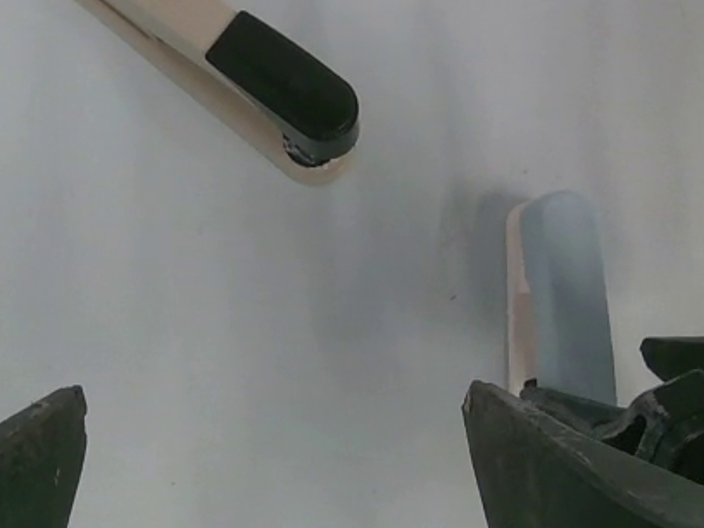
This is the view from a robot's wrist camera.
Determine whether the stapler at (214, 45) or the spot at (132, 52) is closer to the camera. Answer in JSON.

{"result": "stapler at (214, 45)"}

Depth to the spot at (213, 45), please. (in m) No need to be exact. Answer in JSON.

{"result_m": 0.27}

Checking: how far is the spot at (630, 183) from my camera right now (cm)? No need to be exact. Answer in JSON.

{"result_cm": 35}

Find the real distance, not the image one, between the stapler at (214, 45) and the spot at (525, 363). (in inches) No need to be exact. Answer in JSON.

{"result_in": 8}

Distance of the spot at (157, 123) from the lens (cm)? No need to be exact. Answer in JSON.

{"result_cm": 31}

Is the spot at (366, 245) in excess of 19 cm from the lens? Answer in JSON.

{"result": true}

